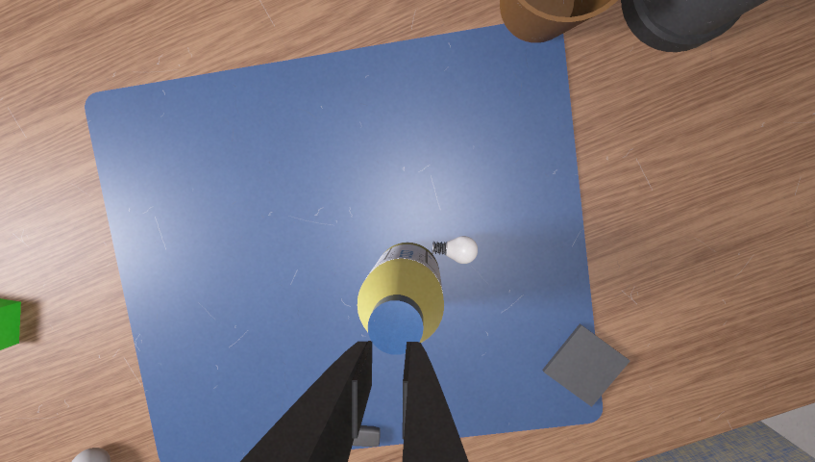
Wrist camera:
Please say distance from gripper finger tip until the plug. Use cm. Leave out the unit.
Answer:
26.8
Please say distance from gripper finger tip until the tile at 585,365. Use cm. Leave out the unit.
Answer:
27.9
Please say distance from gripper finger tip until the bottle. Use cm. Leave out the unit.
Answer:
8.4
